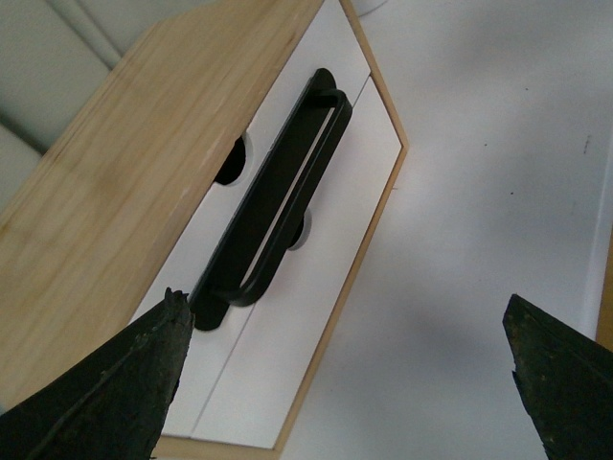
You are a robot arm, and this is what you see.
From the viewpoint of this photo, the drawer seen at [292, 102] is 26.4cm away.
A string stretched from the drawer seen at [292, 102] to the spot at pixel [26, 209] would measure 25.4cm.
Measured from the camera, the spot at pixel [26, 209] is 33.0cm away.
The distance from the camera to the spot at pixel [320, 27] is 27.2cm.
The real-world distance between the spot at pixel [170, 312] and the spot at pixel [329, 203] is approximately 24.5cm.
Taking depth into account, the spot at pixel [478, 262] and the spot at pixel [320, 27] are 22.8cm apart.
In camera coordinates, the spot at pixel [101, 136] has a depth of 33.2cm.
The vector from the spot at pixel [101, 136] to the spot at pixel [516, 146] has a length of 38.5cm.
